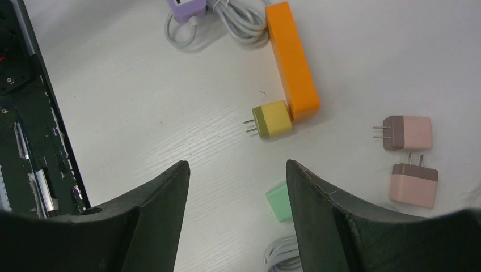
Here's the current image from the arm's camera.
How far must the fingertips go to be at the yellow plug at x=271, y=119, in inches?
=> About 7.0 inches.
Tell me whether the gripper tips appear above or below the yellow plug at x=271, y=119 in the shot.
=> Below.
